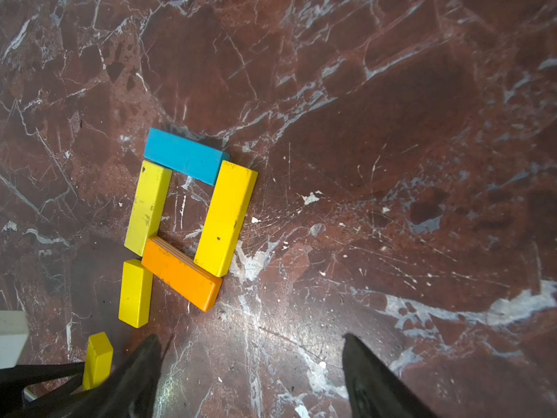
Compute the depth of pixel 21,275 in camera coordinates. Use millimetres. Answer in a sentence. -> Pixel 21,275 appears at a camera distance of 324mm.
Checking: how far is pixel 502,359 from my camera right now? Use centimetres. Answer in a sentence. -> The estimated depth of pixel 502,359 from the camera is 15.7cm.
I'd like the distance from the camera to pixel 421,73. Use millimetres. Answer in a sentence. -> From the lens, pixel 421,73 is about 168mm away.
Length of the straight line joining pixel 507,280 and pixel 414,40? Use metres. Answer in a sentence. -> The actual distance between pixel 507,280 and pixel 414,40 is close to 0.151m.
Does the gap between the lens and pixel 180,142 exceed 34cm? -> no
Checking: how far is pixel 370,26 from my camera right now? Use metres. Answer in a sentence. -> Along the camera's viewing axis, pixel 370,26 is 0.177m out.
